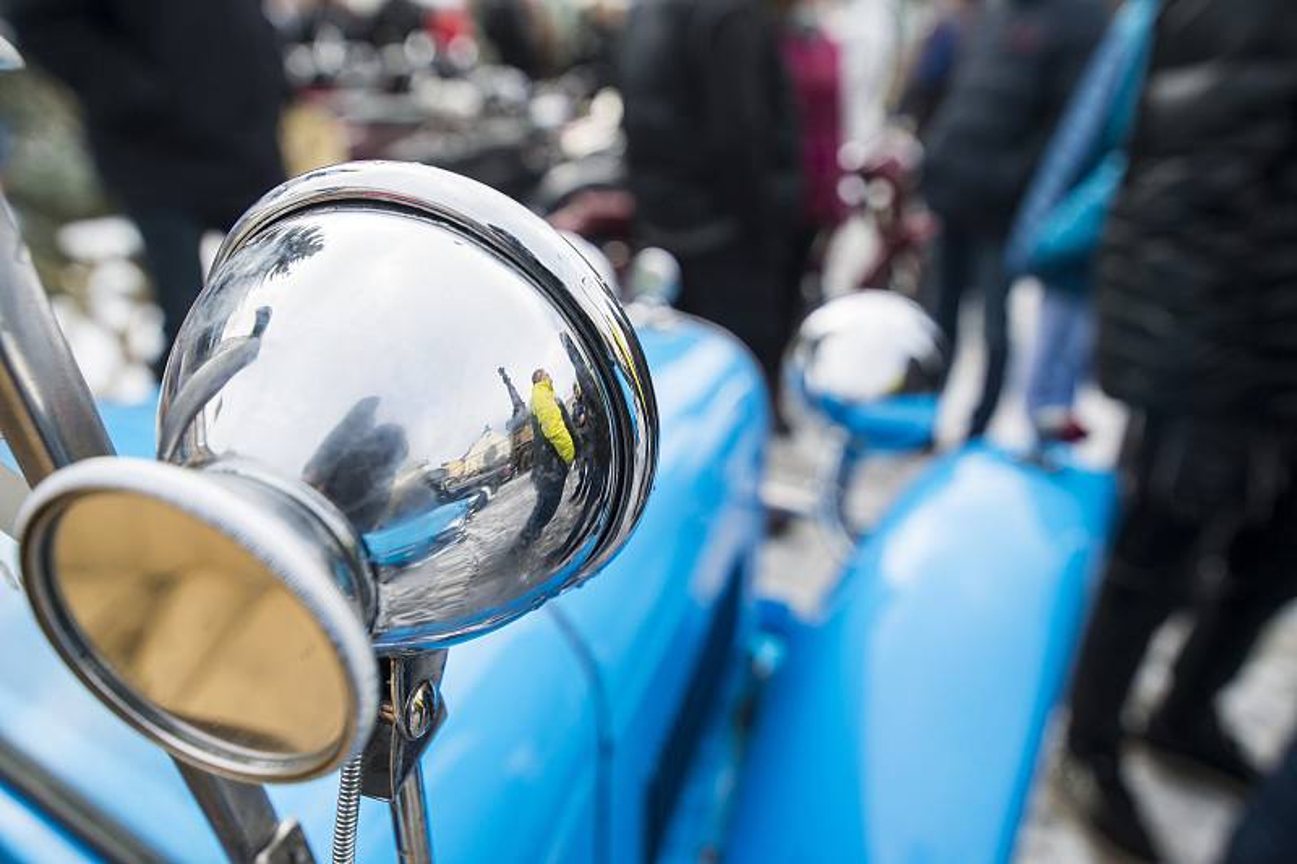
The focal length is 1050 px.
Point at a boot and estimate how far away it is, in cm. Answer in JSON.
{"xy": [1106, 804], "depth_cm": 186.5}
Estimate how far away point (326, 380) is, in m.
0.591
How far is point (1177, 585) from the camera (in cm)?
175.2
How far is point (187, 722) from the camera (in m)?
0.593
